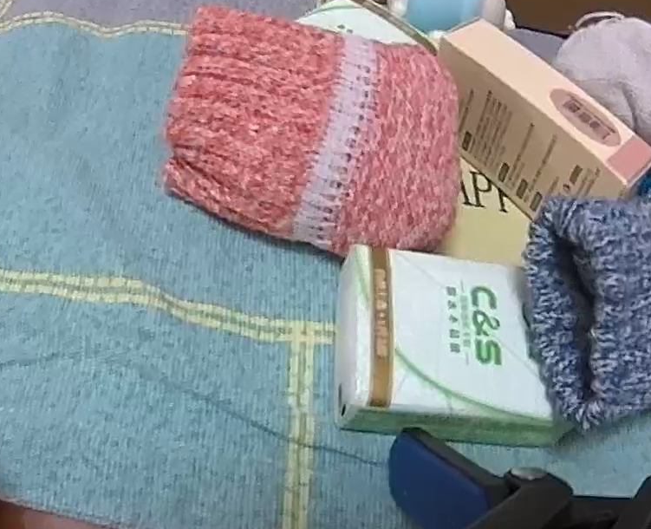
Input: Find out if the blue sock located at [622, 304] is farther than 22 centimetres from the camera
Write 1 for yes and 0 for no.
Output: 0
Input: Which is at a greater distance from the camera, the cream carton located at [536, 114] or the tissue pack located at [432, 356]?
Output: The cream carton, it's more distant.
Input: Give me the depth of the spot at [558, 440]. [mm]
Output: Depth: 164 millimetres.
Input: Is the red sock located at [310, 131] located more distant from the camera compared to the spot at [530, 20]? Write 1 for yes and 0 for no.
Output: 0
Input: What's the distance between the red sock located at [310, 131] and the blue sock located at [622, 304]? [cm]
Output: Around 9 centimetres, point to point.
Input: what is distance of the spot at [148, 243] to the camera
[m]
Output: I'd say 0.18 metres.
